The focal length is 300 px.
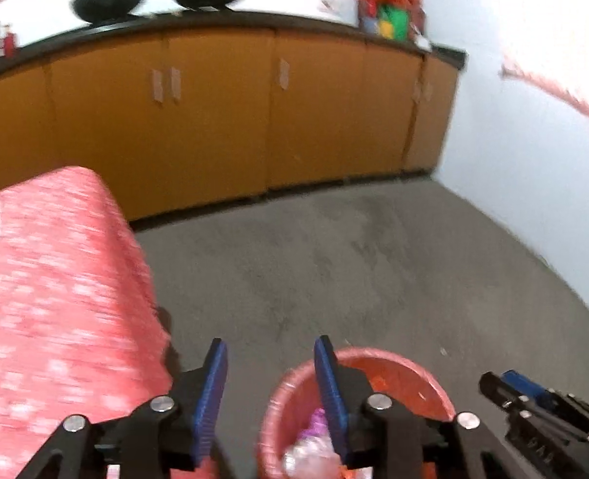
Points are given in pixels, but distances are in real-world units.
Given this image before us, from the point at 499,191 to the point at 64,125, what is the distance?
198.9 centimetres

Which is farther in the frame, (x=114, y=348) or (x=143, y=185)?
(x=143, y=185)

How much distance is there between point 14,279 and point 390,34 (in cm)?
191.5

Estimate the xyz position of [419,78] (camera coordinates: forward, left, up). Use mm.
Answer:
(1275, -642, 826)

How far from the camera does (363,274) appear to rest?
3.248ft

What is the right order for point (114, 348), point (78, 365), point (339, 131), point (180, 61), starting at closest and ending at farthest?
point (78, 365), point (114, 348), point (180, 61), point (339, 131)

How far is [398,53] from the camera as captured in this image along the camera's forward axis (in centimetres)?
114.1

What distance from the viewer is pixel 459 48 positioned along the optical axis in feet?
4.294

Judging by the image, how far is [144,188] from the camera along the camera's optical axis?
0.969m

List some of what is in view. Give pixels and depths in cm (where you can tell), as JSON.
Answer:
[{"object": "red bin", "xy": [414, 377], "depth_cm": 40.3}, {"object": "cloth-covered bench", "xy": [4, 319]}]

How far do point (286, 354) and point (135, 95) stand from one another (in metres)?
0.891

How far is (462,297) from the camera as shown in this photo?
94.2 cm

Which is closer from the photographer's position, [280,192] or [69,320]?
[69,320]

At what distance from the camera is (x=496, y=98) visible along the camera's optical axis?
1235mm

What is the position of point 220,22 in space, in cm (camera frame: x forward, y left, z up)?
(76.5, 21.9, 71.1)

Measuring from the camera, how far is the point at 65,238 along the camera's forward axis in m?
0.226

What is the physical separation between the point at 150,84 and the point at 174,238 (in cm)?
56.1

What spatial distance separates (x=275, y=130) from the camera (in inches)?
43.71
